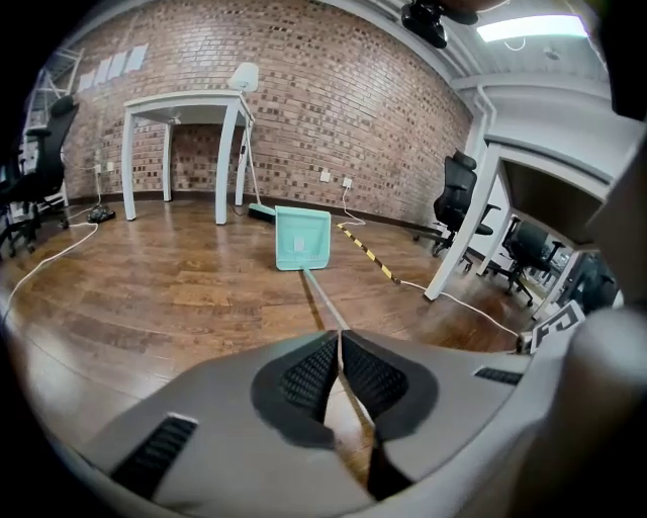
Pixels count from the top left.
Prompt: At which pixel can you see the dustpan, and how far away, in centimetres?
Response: (300,239), 63.0 centimeters

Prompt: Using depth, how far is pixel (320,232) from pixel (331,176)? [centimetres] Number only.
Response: 99.8

